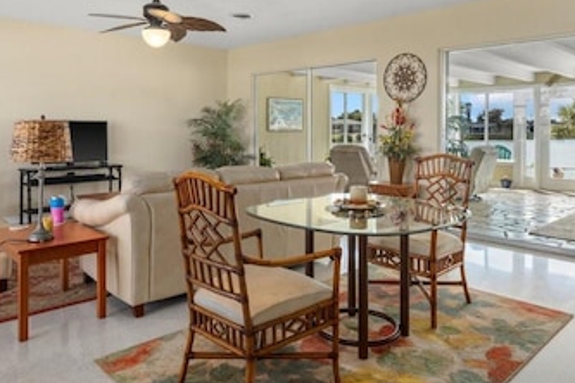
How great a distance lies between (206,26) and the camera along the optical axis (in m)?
4.36

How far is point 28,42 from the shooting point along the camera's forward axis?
6184 millimetres

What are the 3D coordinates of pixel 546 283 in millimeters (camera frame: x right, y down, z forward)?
(2087, 721, 3972)

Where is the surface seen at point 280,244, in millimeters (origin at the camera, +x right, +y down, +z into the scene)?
(-54, 408, 3983)

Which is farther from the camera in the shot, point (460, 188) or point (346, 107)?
point (346, 107)

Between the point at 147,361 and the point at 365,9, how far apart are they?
4.53 metres

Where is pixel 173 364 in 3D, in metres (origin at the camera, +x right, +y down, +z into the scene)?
(-0.59, 0.88, 2.62)

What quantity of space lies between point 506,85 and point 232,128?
435 cm

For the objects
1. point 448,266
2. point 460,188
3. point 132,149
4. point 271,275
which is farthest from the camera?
point 132,149

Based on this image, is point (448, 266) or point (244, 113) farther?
point (244, 113)

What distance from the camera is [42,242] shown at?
3.05 m

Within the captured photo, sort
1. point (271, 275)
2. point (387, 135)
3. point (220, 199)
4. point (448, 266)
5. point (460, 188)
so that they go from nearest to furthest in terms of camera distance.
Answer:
1. point (220, 199)
2. point (271, 275)
3. point (448, 266)
4. point (460, 188)
5. point (387, 135)

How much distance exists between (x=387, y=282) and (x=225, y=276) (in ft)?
4.95

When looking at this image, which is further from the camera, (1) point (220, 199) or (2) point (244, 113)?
(2) point (244, 113)

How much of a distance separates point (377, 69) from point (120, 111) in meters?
3.86

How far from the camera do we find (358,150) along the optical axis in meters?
6.16

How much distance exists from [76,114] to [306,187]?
4313 mm

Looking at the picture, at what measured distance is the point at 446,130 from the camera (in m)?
5.68

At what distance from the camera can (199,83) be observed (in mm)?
8017

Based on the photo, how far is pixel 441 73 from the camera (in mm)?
5515

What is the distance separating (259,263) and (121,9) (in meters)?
4.56

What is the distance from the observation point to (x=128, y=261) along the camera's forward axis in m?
3.19

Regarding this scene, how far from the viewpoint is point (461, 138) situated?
5.88 meters
